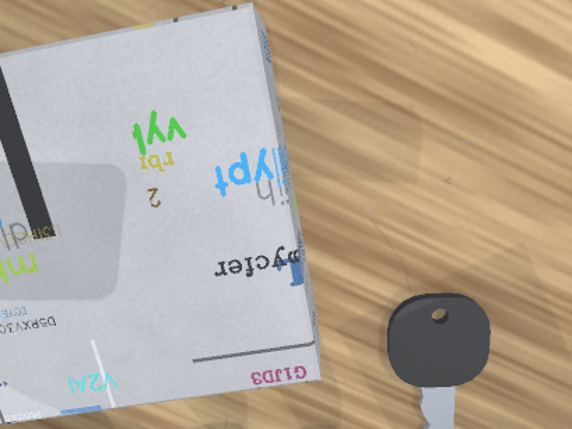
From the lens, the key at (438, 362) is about 11.4 centimeters away.
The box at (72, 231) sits 8.7 centimeters from the camera.
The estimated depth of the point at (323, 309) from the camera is 11.5 centimeters.
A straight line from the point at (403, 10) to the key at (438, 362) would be 8.0 centimeters long.
